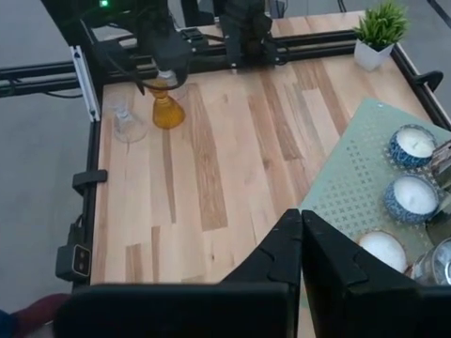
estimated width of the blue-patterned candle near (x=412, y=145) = 6cm.
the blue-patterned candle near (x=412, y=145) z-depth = 42cm.
